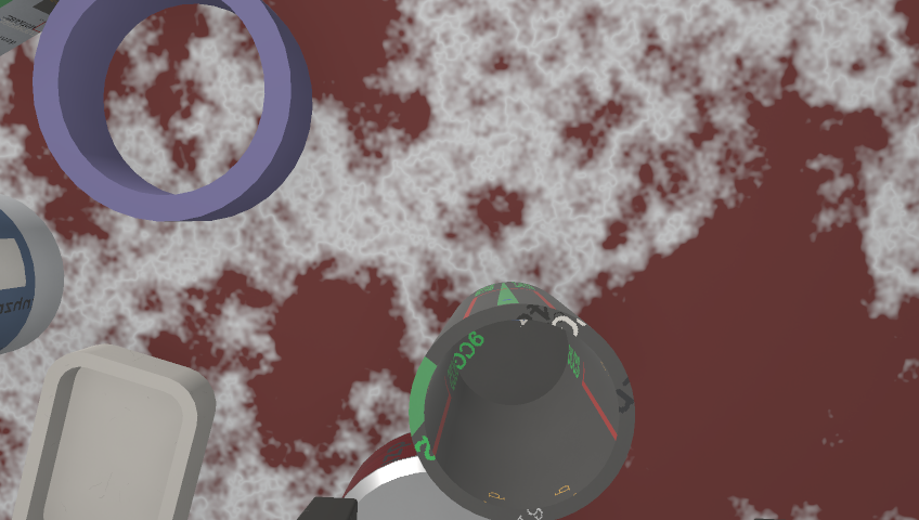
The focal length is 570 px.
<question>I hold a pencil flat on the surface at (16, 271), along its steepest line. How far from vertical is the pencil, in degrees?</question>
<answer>0</answer>
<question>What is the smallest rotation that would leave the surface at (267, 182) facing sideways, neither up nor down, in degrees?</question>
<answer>0</answer>
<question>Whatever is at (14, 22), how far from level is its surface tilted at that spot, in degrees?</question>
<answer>90</answer>
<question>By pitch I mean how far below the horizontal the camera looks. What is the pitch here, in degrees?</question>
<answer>85</answer>
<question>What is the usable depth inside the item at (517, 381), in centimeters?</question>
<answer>7.6</answer>
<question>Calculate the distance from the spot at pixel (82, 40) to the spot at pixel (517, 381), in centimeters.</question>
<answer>20.8</answer>
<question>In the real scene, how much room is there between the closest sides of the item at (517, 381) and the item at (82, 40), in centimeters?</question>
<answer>8.4</answer>
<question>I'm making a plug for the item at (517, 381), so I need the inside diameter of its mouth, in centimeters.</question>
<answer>5.1</answer>
